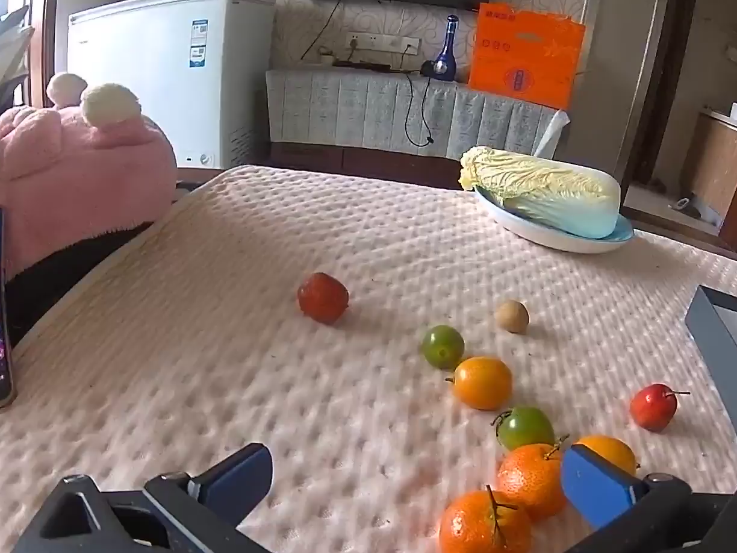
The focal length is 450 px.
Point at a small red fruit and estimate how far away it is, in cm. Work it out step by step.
Position in the image: (323, 298)
Edge pixels: (302, 284), (343, 312)
Apparent span = √((343 − 302)² + (312 − 284)²) = 50 px
True span ≈ 3.4 cm
Distance = focal length × true span / apparent span = 450 × 3.4 / 50 = 30.6 cm
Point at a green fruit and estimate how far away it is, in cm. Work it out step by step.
Position in the image: (444, 347)
Edge pixels: (434, 366), (453, 328)
Apparent span = √((453 − 434)² + (366 − 328)²) = 42 px
True span ≈ 2.7 cm
Distance = focal length × true span / apparent span = 450 × 2.7 / 42 = 28.9 cm
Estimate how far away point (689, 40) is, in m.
2.35
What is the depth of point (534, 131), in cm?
157.9
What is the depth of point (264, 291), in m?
0.33
